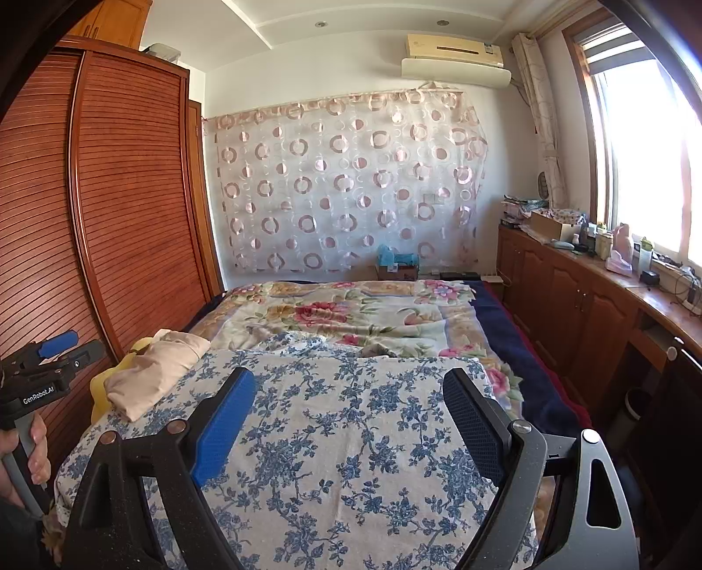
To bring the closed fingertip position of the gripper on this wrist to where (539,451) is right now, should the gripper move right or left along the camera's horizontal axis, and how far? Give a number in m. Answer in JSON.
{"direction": "right", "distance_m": 0.054}

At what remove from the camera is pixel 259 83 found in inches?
67.55

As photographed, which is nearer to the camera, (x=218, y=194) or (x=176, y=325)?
(x=176, y=325)

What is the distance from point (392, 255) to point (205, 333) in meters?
1.467

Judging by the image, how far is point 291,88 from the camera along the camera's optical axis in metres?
1.721

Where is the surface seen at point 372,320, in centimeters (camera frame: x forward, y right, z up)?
(112.4, 10.5, -7.4)

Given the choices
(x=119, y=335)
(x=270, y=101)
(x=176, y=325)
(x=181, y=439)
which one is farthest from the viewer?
(x=270, y=101)

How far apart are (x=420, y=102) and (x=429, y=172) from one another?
0.587 metres

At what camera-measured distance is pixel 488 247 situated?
6.525 ft

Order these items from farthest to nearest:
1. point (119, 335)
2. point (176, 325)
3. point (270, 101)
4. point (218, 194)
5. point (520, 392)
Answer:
1. point (218, 194)
2. point (270, 101)
3. point (176, 325)
4. point (119, 335)
5. point (520, 392)

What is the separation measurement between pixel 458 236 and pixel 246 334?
1.690 m

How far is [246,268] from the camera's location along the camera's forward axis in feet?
7.576

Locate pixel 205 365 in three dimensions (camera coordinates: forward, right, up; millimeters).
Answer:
(450, -254, -114)

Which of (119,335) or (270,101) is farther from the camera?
(270,101)

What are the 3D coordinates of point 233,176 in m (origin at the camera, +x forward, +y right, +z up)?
(2.003, -0.934, 1.041)

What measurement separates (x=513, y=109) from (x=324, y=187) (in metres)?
1.744

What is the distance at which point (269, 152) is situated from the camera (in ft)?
6.263

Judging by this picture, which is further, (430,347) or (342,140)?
(342,140)

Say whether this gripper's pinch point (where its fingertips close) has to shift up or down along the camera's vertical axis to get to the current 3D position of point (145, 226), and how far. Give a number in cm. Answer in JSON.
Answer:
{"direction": "up", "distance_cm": 34.5}

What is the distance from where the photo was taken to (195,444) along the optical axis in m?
0.066

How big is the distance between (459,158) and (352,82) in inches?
40.73

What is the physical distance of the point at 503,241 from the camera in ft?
6.083

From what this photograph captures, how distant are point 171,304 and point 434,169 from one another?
1918 mm

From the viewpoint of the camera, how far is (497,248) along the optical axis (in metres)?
1.982

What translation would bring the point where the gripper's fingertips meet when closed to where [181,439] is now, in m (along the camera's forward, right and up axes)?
(-0.063, -0.051, -0.005)

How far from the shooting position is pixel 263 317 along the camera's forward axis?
1.228 m

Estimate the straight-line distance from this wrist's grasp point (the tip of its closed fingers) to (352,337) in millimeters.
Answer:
864
